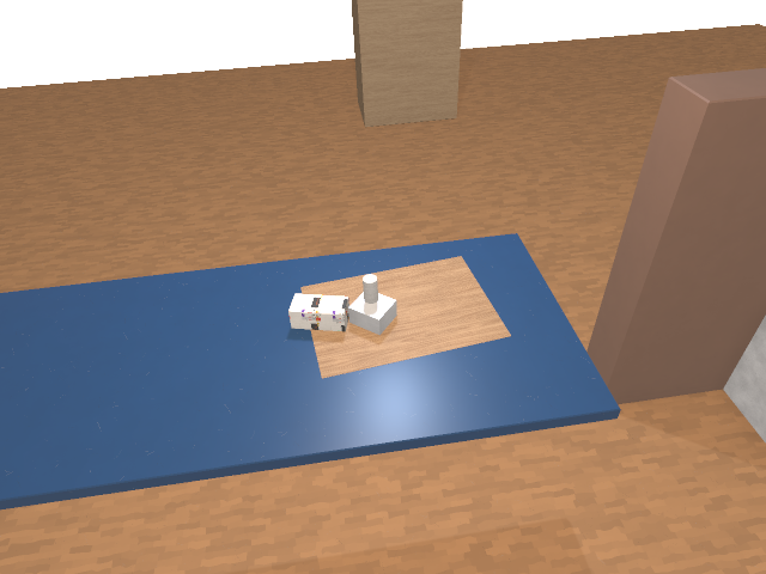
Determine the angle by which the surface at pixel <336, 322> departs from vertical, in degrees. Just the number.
0
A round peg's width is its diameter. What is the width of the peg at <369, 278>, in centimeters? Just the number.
3.0
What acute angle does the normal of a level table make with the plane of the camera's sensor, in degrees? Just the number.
40
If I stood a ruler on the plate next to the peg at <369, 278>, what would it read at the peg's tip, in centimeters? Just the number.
5.6
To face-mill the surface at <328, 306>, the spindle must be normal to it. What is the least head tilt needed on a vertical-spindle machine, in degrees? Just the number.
0
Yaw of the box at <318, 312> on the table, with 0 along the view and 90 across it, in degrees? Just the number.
81
